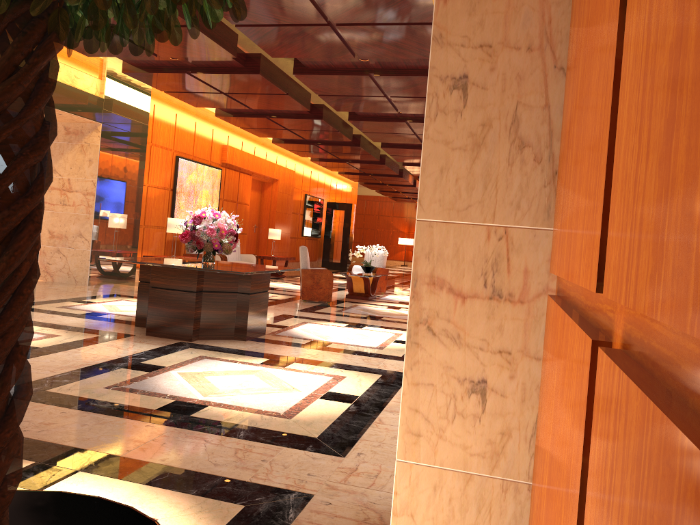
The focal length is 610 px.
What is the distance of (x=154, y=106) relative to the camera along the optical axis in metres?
11.7

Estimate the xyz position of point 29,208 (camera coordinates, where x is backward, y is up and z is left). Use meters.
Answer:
(-0.55, 0.03, 0.29)

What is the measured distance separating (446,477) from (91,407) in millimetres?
2848

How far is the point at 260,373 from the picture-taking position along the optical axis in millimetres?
4879

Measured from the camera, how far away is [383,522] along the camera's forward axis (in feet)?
8.05

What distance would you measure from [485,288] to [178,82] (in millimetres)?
8547

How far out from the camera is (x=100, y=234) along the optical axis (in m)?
10.4

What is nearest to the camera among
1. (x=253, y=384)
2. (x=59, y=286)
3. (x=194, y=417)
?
(x=194, y=417)

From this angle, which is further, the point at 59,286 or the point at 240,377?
the point at 59,286

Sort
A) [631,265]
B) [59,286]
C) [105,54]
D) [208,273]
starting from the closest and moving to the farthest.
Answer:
[631,265] → [208,273] → [105,54] → [59,286]

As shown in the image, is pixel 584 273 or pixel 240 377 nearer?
pixel 584 273

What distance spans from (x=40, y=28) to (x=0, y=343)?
0.28 meters

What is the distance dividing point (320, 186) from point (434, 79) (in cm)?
2079

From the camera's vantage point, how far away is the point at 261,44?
6.95 m

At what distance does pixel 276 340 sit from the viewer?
645 centimetres

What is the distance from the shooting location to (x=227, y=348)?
5.78m

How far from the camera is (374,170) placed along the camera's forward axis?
59.5 ft

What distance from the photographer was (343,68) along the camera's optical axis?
7942 mm

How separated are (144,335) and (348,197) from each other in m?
20.3

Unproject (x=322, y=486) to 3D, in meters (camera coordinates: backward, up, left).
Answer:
(-2.76, -1.13, 0.12)

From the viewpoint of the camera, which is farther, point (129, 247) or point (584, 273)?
point (129, 247)

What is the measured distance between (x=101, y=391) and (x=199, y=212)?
2875mm

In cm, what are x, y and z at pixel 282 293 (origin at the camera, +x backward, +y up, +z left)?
(-1170, -107, 130)
